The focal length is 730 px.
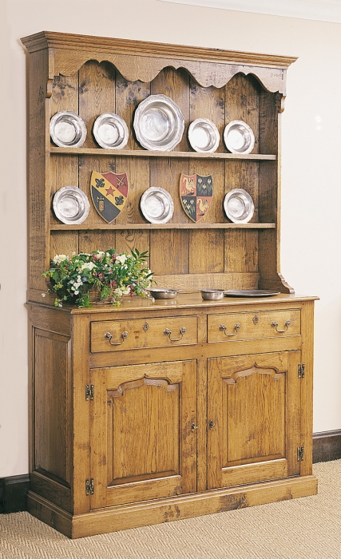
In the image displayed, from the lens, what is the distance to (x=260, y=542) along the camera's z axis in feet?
10.9

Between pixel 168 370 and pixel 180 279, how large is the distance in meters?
0.68

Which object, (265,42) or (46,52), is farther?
(265,42)

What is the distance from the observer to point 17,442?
3.74 metres

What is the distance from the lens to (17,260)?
12.1 feet

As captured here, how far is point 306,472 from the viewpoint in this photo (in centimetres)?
392

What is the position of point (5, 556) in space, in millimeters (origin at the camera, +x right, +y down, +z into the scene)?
(-716, 1205, 3178)

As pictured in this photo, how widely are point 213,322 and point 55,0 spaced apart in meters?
1.81

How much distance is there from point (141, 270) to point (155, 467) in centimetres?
97

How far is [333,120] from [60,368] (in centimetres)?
228

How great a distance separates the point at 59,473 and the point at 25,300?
876 mm

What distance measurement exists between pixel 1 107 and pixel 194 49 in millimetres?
1018

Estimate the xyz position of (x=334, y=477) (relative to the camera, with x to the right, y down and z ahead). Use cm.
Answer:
(94, 114, 420)

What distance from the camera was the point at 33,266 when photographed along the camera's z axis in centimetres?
364

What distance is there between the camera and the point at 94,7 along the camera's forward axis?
379 centimetres

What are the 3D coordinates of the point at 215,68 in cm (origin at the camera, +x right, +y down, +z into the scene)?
(24, -111, 385)

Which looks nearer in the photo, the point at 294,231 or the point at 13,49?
the point at 13,49

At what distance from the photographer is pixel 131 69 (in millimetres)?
3645

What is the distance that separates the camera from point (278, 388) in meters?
3.82

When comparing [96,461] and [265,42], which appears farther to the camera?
[265,42]

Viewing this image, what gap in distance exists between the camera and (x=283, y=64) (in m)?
3.99
